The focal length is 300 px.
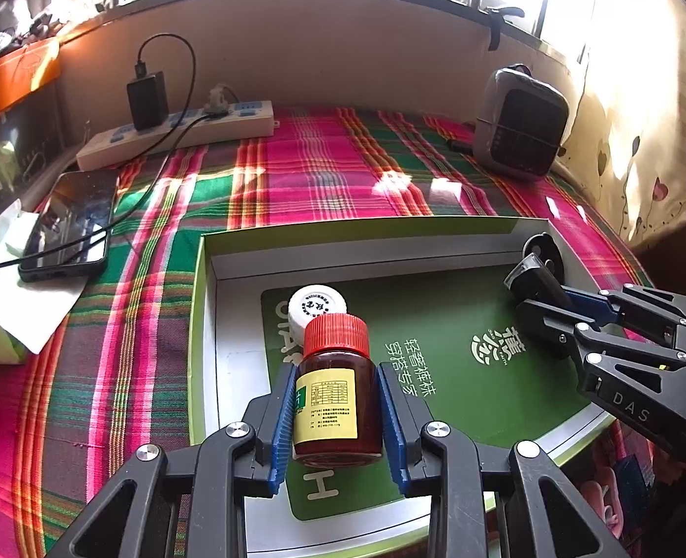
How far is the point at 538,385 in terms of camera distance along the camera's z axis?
0.14 meters

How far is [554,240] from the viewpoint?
19.0 centimetres

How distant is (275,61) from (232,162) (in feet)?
0.72

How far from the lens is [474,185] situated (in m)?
0.29

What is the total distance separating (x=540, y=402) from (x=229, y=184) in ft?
0.89

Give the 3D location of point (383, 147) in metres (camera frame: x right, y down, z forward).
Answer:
(0.047, -0.149, 0.321)

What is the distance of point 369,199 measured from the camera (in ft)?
0.79

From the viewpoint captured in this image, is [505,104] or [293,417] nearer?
[293,417]

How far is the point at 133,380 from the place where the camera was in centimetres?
12.0

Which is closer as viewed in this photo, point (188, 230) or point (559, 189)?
point (188, 230)

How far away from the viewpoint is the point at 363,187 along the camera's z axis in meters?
0.25

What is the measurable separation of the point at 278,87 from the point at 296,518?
18.96 inches

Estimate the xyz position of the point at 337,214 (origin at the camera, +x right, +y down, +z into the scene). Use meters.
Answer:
(-0.004, -0.048, 0.221)

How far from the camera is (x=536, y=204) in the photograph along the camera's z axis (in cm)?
29.4

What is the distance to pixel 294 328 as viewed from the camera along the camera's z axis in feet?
0.45

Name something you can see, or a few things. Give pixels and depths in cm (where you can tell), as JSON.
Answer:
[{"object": "shallow green box", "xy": [197, 304], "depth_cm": 11.8}, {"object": "brown bottle", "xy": [338, 402], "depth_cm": 9.2}, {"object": "white-capped bottle", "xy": [316, 306]}, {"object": "power strip", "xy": [228, 128], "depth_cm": 29.1}, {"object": "phone", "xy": [70, 227]}]

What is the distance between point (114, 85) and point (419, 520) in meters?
0.59

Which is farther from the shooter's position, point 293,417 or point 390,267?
point 390,267
